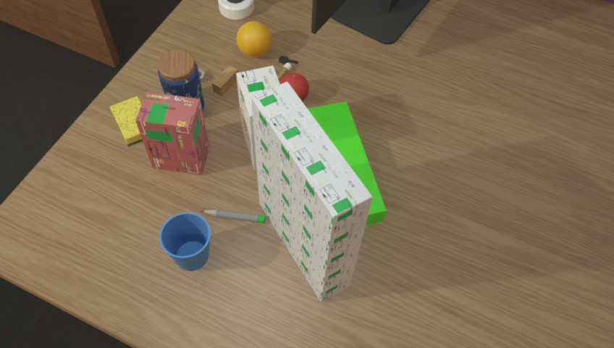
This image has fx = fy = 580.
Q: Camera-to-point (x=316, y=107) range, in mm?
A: 1115 millimetres from the camera.
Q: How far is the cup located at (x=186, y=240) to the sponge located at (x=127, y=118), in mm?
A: Approximately 282 millimetres.
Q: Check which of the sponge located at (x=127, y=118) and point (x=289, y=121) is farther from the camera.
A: The farther one is the sponge located at (x=127, y=118).
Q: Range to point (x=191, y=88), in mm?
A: Looks like 1066 millimetres.
